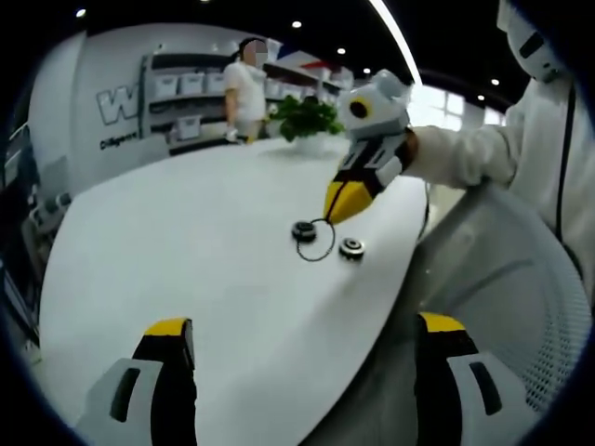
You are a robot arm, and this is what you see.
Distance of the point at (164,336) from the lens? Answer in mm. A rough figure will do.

68 mm

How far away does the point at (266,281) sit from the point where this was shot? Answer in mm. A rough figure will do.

253 mm

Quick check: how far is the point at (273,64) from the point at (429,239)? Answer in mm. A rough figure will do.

2945 mm

